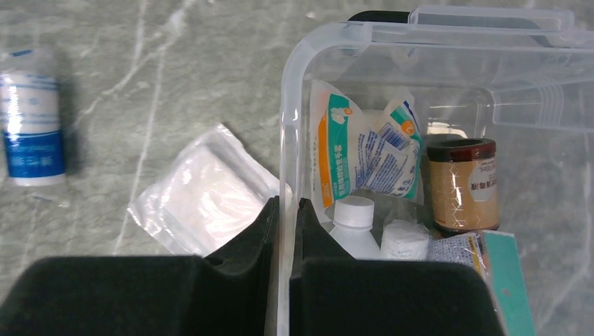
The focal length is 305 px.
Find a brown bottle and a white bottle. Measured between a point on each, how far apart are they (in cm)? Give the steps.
Brown bottle: pixel (462, 183), depth ~ 20.2 cm
White bottle: pixel (353, 225), depth ~ 18.9 cm
Offset across the image ~ 7.9 cm
Depth offset = 20.2 - 18.9 = 1.3 cm
Straight-line distance = sqrt(offset across the image**2 + depth offset**2) = sqrt(7.9**2 + 1.3**2) = 8.0 cm
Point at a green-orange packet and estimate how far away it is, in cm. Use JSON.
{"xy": [365, 150], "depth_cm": 19.0}
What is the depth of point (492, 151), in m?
0.201
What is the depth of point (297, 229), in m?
0.103
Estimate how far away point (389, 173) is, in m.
0.205
